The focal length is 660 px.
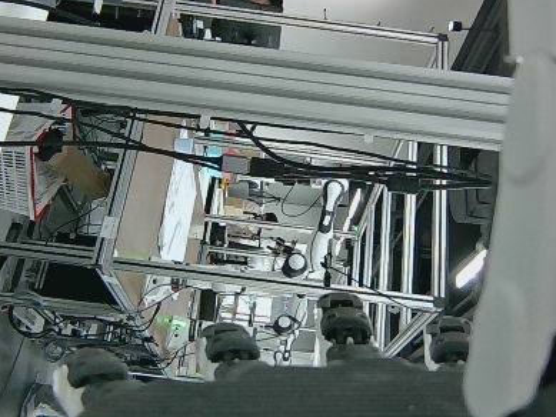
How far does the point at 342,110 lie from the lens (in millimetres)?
566

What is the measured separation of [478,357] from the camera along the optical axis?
0.093 m

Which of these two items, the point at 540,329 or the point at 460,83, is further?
the point at 460,83

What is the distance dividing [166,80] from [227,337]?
1.285ft

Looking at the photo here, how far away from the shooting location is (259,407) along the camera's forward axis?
0.329ft

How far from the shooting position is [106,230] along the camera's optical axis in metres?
2.327

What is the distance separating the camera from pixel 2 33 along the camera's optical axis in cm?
57.1

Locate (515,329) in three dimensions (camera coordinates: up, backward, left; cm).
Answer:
(-1.6, -8.6, -3.1)

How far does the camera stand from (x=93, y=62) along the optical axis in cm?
56.6

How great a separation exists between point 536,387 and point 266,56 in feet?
1.683

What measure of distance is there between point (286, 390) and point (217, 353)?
0.102 m

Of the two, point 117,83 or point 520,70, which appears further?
point 117,83

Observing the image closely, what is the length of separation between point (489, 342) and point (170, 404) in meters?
0.048

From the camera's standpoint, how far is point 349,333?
190mm

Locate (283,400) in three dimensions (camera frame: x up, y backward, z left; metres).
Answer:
(-0.029, -0.102, -0.001)

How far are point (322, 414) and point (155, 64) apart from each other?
505 millimetres

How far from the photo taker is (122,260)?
92.54 inches

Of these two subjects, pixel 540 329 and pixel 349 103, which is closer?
pixel 540 329

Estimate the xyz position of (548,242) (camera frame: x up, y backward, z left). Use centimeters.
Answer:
(-0.4, -8.4, -3.5)

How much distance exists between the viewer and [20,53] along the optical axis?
566 mm
